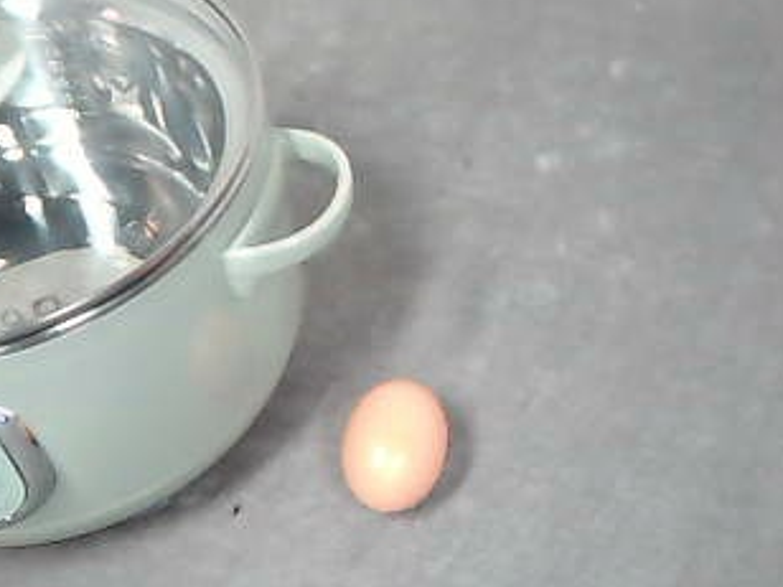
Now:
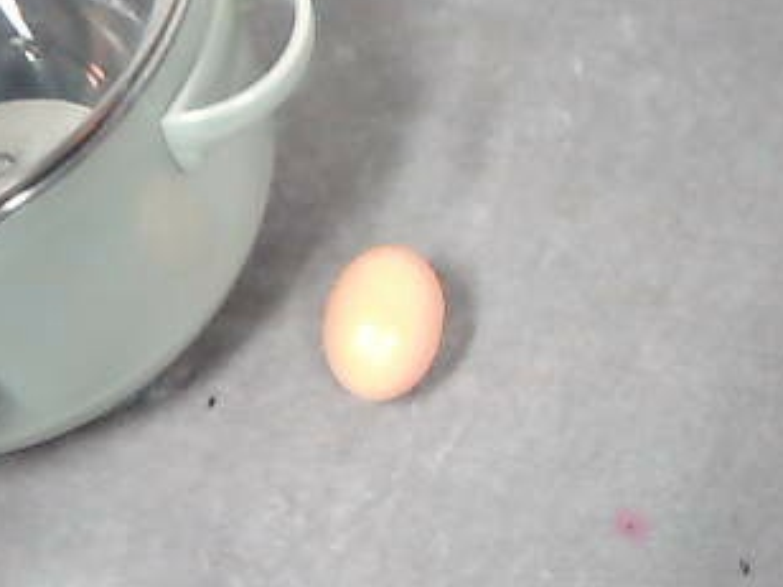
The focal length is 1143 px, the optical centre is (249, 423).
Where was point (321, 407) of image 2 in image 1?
[335, 519]
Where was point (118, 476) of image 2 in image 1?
[149, 571]
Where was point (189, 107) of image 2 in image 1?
[246, 245]
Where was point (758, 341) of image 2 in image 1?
[719, 480]
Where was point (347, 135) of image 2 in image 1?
[362, 293]
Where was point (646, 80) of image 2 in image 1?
[620, 263]
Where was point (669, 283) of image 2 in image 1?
[641, 428]
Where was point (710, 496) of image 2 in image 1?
out of view
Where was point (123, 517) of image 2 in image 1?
out of view
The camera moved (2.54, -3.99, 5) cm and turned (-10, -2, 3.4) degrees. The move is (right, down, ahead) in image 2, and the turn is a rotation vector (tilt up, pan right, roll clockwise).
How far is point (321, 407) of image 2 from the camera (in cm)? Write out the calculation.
In image 1: (335, 519)
Lens distortion: small
Without the rotation = (335, 519) rotated by (10, 2, -3.4) degrees = (375, 313)
Parallax in y = 313 - 407 = -94 px
Pixels from centre = 313 - 423 = -110 px
Depth = (focal length * move down - pixels from centre * move ahead) / parallax = (1143 * (-3.99) - (-110) * 5) / (-94) = (-4560.57 - (-550)) / (-94) = -4010.57 / (-94) = 42.7 cm
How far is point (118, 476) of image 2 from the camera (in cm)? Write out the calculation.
In image 1: (149, 571)
Lens distortion: small
Without the rotation = (149, 571) rotated by (10, 2, -3.4) degrees = (193, 375)
Parallax in y = 375 - 476 = -101 px
Pixels from centre = 375 - 423 = -48 px
Depth = (focal length * move down - pixels from centre * move ahead) / parallax = (1143 * (-3.99) - (-48) * 5) / (-101) = (-4560.57 - (-240)) / (-101) = -4320.57 / (-101) = 42.8 cm
